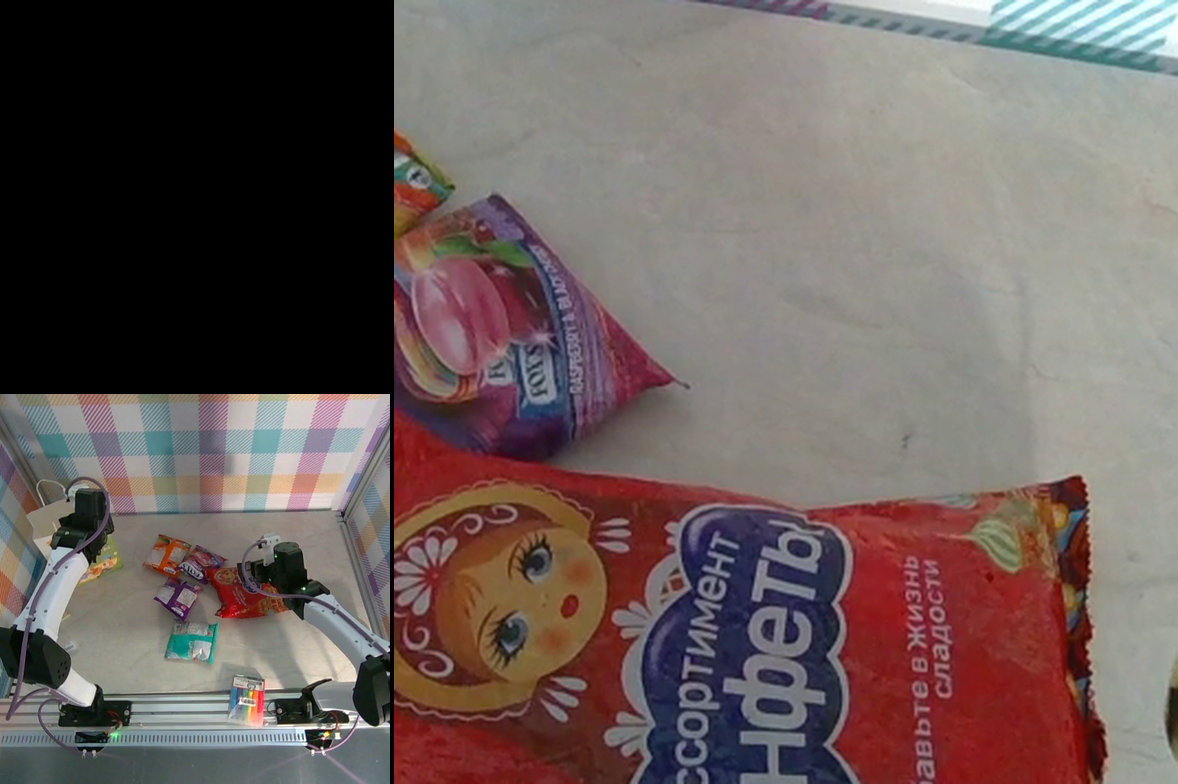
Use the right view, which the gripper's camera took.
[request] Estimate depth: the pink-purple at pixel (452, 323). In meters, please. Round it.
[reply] 0.31 meters from the camera.
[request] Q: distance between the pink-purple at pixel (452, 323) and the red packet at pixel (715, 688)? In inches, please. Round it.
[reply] approx 7 inches
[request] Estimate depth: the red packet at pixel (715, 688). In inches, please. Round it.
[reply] Close to 9 inches.
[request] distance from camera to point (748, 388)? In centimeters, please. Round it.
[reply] That's 34 centimeters.
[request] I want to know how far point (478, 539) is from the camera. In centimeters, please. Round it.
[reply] Approximately 24 centimeters.
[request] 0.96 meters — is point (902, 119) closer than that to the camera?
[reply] Yes
